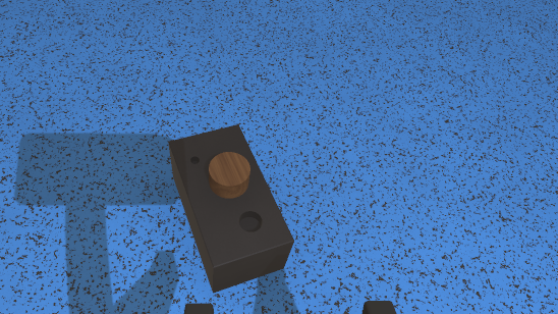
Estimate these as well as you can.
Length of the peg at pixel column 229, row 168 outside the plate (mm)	11
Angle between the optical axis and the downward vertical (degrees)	38
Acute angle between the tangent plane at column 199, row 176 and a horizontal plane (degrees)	0
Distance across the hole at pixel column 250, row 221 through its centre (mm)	11
